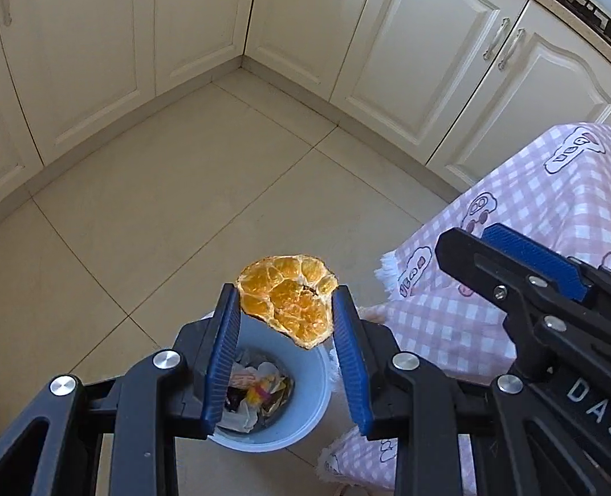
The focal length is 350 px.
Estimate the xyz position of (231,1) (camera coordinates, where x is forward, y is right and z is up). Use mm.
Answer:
(923, -235, 795)

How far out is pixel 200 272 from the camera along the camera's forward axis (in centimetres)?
83.9

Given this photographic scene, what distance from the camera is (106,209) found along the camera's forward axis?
838 mm

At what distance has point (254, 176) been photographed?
102.4 cm

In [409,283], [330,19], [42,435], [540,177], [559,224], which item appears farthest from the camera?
[330,19]

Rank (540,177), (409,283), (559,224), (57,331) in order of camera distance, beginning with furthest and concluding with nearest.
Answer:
(57,331), (409,283), (540,177), (559,224)

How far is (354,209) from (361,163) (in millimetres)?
209

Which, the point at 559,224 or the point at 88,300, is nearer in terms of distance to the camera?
the point at 559,224

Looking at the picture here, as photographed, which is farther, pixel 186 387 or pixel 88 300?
pixel 88 300

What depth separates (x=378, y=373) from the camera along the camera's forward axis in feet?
0.261

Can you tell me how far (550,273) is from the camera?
12.5 centimetres

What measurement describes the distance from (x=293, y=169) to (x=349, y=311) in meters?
1.012

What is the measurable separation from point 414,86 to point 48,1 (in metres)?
1.000

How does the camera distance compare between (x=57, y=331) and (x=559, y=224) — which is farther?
(x=57, y=331)

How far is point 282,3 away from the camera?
96.3cm

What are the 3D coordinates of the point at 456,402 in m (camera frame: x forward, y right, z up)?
(0.071, 0.035, -0.036)

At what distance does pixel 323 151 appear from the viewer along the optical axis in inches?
45.25

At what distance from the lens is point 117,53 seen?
719 millimetres

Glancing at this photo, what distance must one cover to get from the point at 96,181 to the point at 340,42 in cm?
85.7

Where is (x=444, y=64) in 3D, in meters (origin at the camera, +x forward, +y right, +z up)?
(0.838, 0.403, 0.503)

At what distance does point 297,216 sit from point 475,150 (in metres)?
0.589

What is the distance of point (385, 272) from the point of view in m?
0.554

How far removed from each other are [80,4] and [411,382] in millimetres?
877
